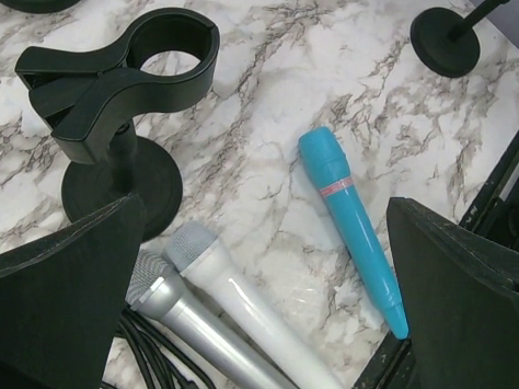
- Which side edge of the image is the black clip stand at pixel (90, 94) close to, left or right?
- left
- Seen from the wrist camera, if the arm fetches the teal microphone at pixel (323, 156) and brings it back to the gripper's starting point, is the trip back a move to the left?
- yes
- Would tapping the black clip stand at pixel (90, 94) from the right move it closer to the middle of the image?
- no
